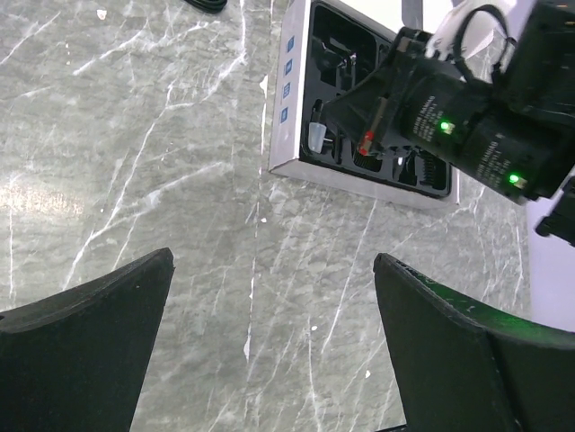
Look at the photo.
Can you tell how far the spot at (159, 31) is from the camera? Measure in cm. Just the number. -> 36.1
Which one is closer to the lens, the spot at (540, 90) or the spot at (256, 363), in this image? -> spot at (540, 90)
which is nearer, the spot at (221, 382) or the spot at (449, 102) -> spot at (449, 102)
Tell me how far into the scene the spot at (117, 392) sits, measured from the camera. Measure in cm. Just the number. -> 10.3
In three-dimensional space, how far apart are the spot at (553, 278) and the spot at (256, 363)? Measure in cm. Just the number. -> 63.4
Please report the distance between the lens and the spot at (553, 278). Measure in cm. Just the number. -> 68.0
